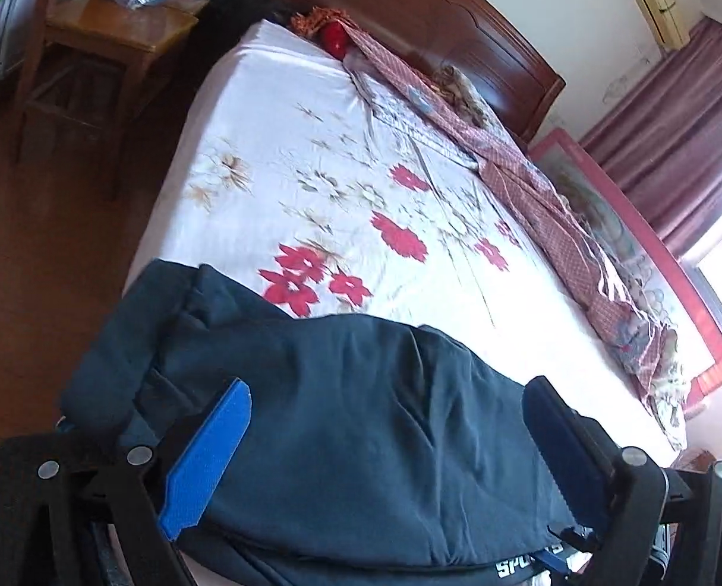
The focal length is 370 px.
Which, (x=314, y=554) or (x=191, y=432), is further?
(x=314, y=554)

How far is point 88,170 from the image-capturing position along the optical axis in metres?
0.799

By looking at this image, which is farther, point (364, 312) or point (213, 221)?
point (364, 312)

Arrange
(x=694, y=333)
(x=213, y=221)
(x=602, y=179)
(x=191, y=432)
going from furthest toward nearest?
(x=602, y=179), (x=694, y=333), (x=213, y=221), (x=191, y=432)

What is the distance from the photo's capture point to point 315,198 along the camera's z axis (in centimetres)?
42.2

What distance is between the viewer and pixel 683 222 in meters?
1.534

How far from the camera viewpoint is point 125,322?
0.196 metres

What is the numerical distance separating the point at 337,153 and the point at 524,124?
6.630 feet

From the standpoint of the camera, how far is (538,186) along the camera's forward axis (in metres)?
1.140

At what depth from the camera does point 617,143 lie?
1.996m

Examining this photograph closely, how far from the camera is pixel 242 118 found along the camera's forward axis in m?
0.435

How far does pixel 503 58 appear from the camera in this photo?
5.332 ft

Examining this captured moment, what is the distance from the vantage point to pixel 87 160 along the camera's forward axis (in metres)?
0.796

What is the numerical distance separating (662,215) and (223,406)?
8.348 ft

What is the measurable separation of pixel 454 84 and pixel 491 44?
534mm

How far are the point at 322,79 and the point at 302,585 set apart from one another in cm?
92.5

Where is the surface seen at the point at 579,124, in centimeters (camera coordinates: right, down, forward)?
(160.7, -126.0, 215.6)

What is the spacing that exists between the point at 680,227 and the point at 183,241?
245.5 centimetres

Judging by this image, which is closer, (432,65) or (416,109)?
(416,109)

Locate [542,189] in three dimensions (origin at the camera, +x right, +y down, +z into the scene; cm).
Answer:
(63.6, -36.5, 114.1)

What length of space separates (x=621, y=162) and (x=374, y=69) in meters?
2.004

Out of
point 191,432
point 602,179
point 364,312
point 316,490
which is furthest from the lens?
point 602,179

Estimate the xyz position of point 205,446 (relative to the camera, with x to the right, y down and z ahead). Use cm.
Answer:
(-4.1, 4.0, 8.4)
